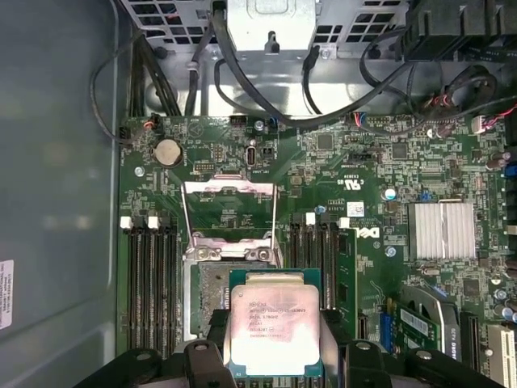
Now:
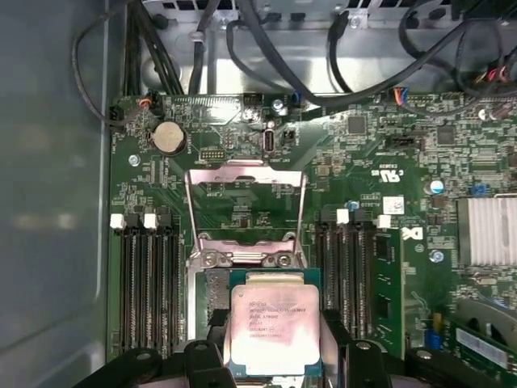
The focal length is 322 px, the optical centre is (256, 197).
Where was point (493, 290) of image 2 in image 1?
[437, 279]
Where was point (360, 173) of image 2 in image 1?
[328, 182]
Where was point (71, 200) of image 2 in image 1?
[89, 205]
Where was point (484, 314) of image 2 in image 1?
[418, 297]
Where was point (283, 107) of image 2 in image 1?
[264, 126]
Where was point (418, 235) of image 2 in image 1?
[376, 234]
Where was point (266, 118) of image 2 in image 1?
[249, 136]
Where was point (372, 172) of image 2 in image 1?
[338, 181]
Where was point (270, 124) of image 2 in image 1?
[252, 142]
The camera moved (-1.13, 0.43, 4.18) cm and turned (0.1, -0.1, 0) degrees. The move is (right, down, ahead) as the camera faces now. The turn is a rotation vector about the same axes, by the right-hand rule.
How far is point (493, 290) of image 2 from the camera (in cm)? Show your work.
Match in image 1: (437, 279)
Lens distortion: small
Without the rotation = (437, 279) rotated by (-0.1, 0.1, 0) degrees = (438, 280)
Disparity in x = 438 - 493 = -55 px
Pixels from centre = 438 - 256 = 182 px
Depth = (focal length * move right - pixels from centre * move ahead) / disparity = (322 * (-1.13) - 182 * 4.18) / (-55) = (-363.86 - 760.76) / (-55) = -1124.62 / (-55) = 20.4 cm
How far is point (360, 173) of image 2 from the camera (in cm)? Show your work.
Match in image 1: (328, 182)
Lens distortion: small
Without the rotation = (328, 182) rotated by (-0.1, 0.1, 0) degrees = (329, 183)
Disparity in x = 329 - 360 = -31 px
Pixels from centre = 329 - 256 = 73 px
Depth = (focal length * move right - pixels from centre * move ahead) / disparity = (322 * (-1.13) - 73 * 4.18) / (-31) = (-363.86 - 305.14) / (-31) = -669 / (-31) = 21.6 cm
